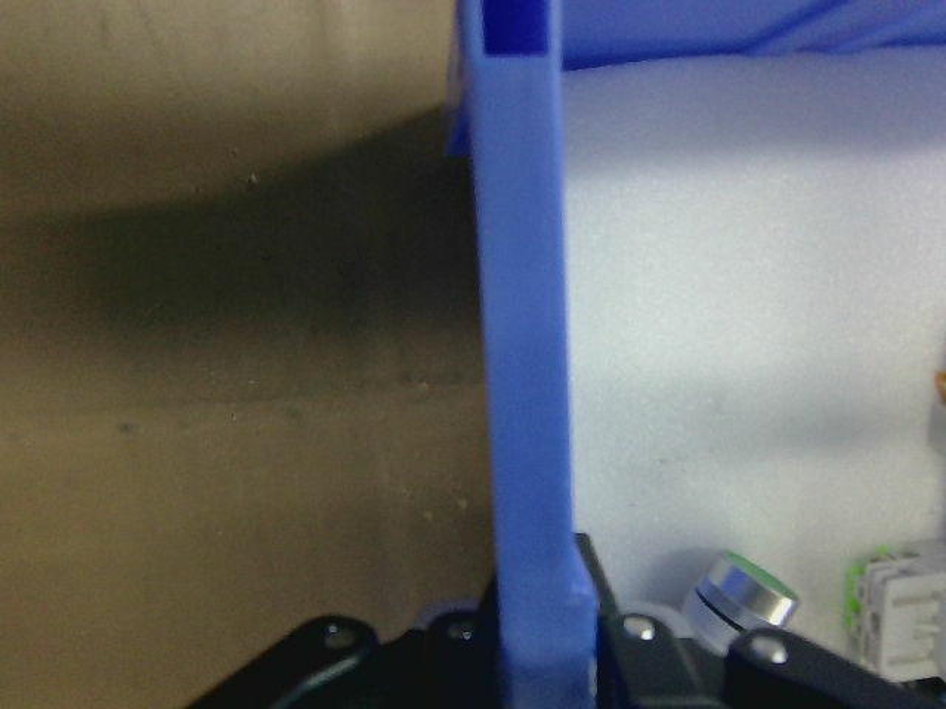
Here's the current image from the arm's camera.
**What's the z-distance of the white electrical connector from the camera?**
about 246 mm

